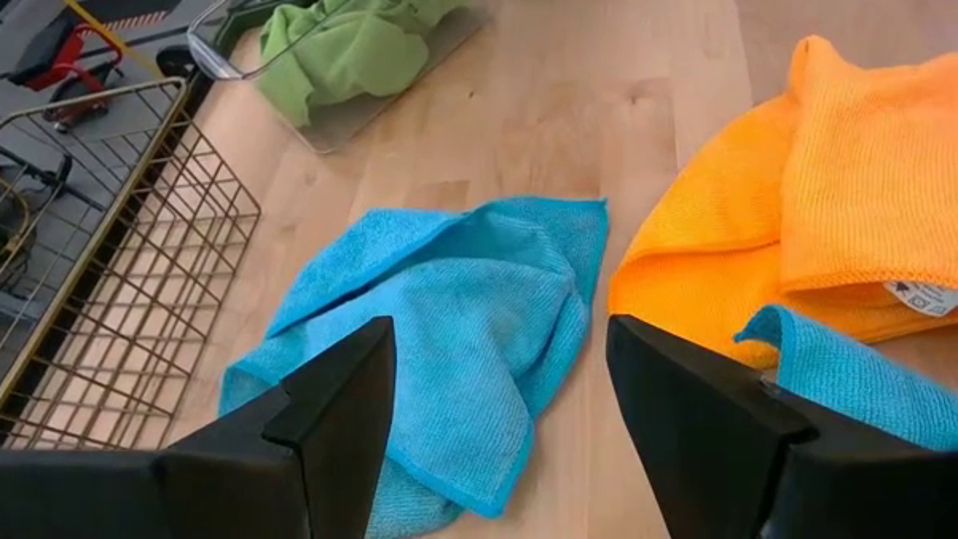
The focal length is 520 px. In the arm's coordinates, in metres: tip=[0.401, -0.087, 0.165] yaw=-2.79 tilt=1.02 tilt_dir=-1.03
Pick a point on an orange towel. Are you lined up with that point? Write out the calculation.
Orange towel: pixel (804, 214)
Where the gripper would land if it went straight down: (583, 509)
Error right in the image ≈ 0.121 m
Error up in the image ≈ 0.105 m
Image right, in the arm's axes = (cos(yaw), sin(yaw)) = (cos(-2.79), sin(-2.79)) = (-0.939, -0.344)
Image up, in the arm's axes = (-sin(yaw), cos(yaw)) = (0.344, -0.939)
Move = error right × image right + error up × image up = 0.121 × (-0.939, -0.344) + 0.105 × (0.344, -0.939) = (-0.077, -0.140) m
Target = tip + move = (0.401, -0.087) + (-0.077, -0.140) = (0.324, -0.227) m
Length of the move = √((-0.077)² + (-0.140)²) = 0.160 m
Lined up (within 0.02 m)? 0.160 ≥ 0.02, so no
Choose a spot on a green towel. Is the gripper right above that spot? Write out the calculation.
Green towel: pixel (364, 53)
Where the gripper would land if it went straight down: (583, 509)
Error right in the image ≈ -0.118 m
Error up in the image ≈ 0.332 m
Image right, in the arm's axes = (cos(yaw), sin(yaw)) = (cos(-2.79), sin(-2.79)) = (-0.939, -0.344)
Image up, in the arm's axes = (-sin(yaw), cos(yaw)) = (0.344, -0.939)
Move = error right × image right + error up × image up = -0.118 × (-0.939, -0.344) + 0.332 × (0.344, -0.939) = (0.225, -0.271) m
Target = tip + move = (0.401, -0.087) + (0.225, -0.271) = (0.626, -0.358) m
Length of the move = √(0.225² + (-0.271)²) = 0.352 m
Lined up (within 0.02 m)? 0.352 ≥ 0.02, so no
